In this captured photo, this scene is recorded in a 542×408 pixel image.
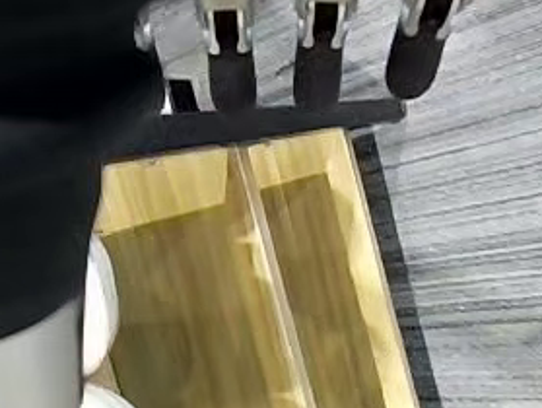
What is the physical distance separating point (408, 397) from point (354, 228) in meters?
0.17

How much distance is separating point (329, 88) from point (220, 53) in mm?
48

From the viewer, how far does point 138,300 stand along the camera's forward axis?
48.1cm

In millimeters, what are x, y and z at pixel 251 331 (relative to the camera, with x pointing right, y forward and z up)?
(-15, 444, -94)

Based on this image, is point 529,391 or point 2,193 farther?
point 529,391

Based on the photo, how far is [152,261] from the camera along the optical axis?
0.47 m

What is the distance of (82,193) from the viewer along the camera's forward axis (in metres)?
0.07

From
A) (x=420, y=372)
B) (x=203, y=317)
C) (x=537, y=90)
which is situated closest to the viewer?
(x=203, y=317)

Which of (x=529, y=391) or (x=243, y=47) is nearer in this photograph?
(x=243, y=47)

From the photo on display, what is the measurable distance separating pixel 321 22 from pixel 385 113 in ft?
1.58

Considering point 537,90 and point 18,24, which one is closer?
point 18,24

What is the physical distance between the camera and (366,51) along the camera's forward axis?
0.67 meters

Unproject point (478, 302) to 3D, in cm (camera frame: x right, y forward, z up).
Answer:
(21.1, 65.2, -10.2)

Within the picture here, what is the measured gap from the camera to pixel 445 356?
2.224 ft

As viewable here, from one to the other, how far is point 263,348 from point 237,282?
0.169ft

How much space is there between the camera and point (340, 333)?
1.999 ft

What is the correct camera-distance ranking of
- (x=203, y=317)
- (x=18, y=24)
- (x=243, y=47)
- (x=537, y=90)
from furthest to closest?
(x=537, y=90), (x=203, y=317), (x=243, y=47), (x=18, y=24)

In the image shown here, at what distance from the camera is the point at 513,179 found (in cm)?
61.8

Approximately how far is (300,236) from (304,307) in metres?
0.07

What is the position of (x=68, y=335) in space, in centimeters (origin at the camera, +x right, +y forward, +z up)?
(-2.6, 7.5, -1.7)

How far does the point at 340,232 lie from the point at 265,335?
186 millimetres

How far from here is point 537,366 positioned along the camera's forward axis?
63.4 centimetres

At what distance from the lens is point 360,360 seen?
1.989 feet
